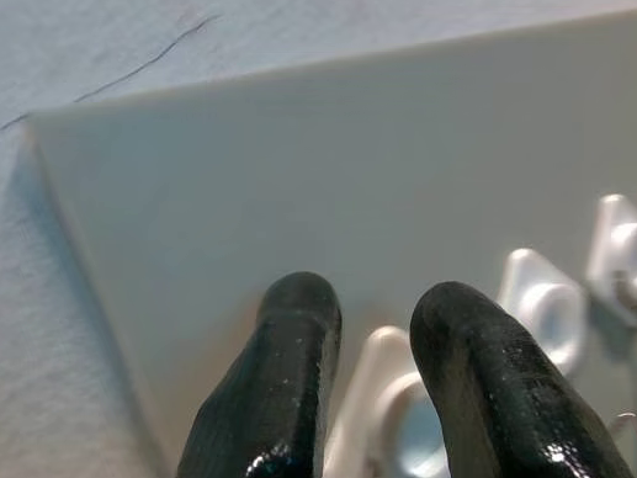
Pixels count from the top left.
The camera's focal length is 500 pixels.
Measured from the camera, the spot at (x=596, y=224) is 16.7 centimeters away.
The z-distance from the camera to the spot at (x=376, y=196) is 12.0 centimeters.
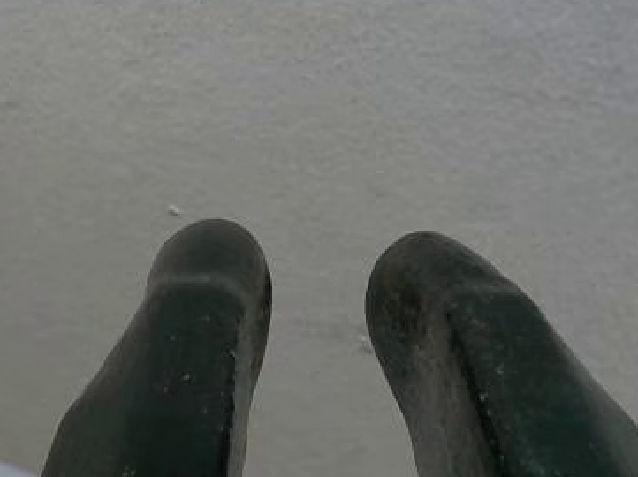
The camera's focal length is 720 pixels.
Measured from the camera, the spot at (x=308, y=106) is 24.2 centimeters away.
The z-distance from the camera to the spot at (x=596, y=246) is 23.1 centimeters.
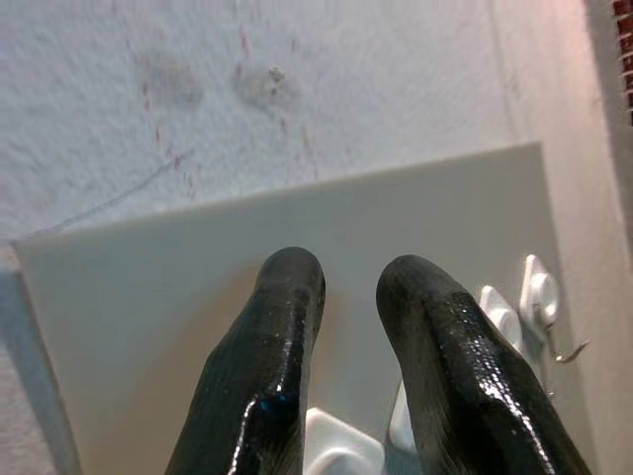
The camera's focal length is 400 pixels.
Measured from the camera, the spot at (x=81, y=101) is 8.8 centimeters away.
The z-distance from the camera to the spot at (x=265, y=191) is 11.7 centimeters.
